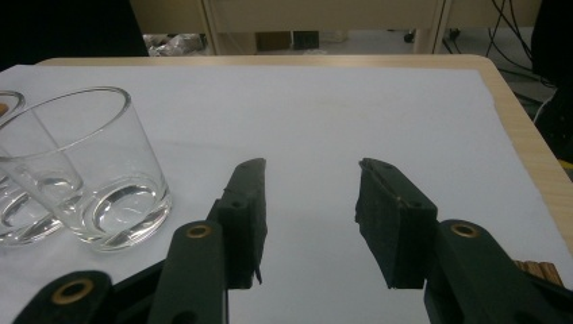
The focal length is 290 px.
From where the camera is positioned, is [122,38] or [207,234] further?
[122,38]

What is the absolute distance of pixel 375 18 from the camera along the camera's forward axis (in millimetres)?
1443

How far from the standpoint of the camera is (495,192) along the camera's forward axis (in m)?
0.199

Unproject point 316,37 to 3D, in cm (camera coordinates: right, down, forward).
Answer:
(23.2, -95.3, 222.1)

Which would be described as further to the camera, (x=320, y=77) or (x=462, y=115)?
(x=320, y=77)

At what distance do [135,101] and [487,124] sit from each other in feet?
1.225

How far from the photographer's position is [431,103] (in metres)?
0.287

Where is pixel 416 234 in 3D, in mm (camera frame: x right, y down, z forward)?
(31, 17, 71)

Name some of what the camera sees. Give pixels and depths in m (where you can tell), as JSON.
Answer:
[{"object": "glass", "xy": [102, 168]}, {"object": "white mat", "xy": [325, 115], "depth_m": 0.288}]

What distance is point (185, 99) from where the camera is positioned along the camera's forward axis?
0.344m

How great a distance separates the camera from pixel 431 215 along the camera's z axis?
6.9 centimetres

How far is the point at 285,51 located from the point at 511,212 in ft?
7.381

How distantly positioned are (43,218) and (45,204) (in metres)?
0.070

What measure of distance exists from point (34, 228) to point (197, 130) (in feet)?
0.485

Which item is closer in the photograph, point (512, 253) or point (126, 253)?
point (512, 253)

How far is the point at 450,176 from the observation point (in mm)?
214

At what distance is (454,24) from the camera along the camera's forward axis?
137.6 centimetres

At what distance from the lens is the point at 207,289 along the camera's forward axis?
0.169 feet
